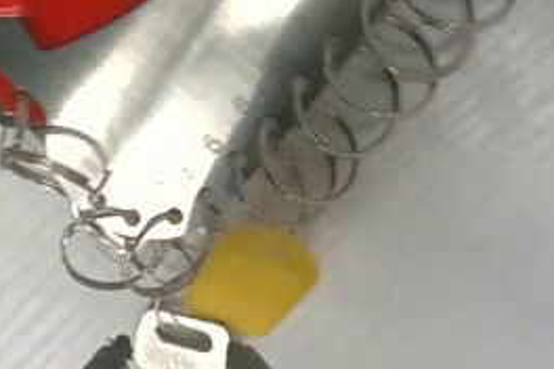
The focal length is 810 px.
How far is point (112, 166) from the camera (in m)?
0.18
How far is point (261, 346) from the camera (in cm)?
19.9
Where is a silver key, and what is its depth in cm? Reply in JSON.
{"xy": [187, 365], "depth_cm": 20.3}
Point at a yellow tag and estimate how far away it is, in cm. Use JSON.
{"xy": [257, 273], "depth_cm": 17.9}
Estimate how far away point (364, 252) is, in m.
0.18
